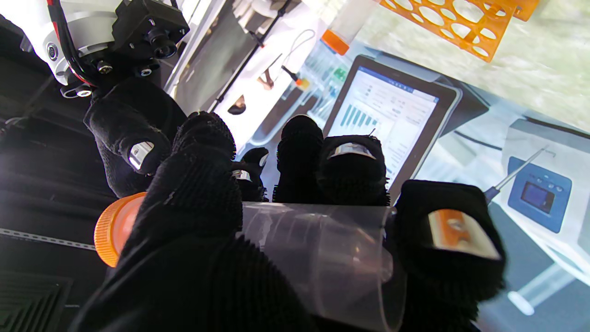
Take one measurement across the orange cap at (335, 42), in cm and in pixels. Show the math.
Physical span ~ 3.2 cm
Edge pixels: (324, 33), (346, 51)
Span in the image = sqrt((346 - 324)**2 + (51 - 33)**2) = 28 px
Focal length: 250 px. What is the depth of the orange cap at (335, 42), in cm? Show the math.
Depth = focal length * physical span / span in the image = 250 * 3.2 / 28 = 28.6 cm
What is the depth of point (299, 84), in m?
1.069
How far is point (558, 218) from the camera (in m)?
0.441
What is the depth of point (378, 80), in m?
0.829
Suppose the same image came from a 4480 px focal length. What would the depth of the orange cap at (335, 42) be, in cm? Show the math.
Depth = focal length * physical span / span in the image = 4480 * 3.2 / 28 = 512.0 cm
